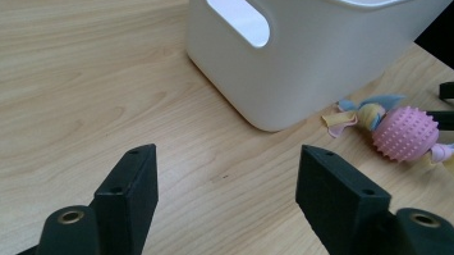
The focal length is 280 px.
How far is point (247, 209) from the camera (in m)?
0.25
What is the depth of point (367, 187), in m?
0.07
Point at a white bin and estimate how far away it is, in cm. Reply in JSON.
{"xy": [285, 50], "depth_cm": 21.2}
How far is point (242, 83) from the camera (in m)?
0.27
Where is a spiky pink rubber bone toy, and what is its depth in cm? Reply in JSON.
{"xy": [403, 127], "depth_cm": 27.6}
